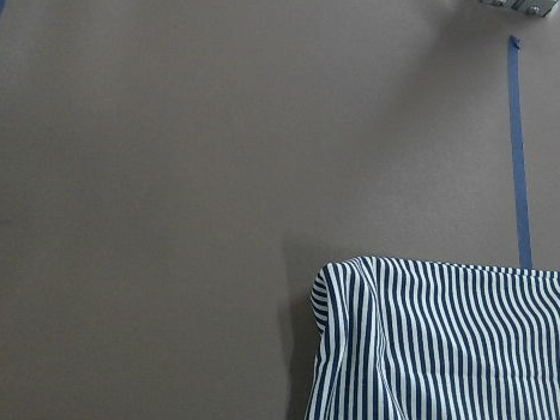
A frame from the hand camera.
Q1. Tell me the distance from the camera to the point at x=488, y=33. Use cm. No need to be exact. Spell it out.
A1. forty-seven centimetres

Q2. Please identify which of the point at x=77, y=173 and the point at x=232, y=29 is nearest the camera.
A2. the point at x=77, y=173

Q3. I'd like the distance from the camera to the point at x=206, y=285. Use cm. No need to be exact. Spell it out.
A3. thirty-six centimetres

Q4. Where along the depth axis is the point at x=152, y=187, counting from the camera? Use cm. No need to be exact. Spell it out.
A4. thirty-seven centimetres

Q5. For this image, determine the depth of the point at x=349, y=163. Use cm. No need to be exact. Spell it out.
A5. forty centimetres

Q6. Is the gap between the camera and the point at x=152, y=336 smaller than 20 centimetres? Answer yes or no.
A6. no

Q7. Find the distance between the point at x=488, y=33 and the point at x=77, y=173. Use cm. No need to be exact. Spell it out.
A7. thirty-five centimetres

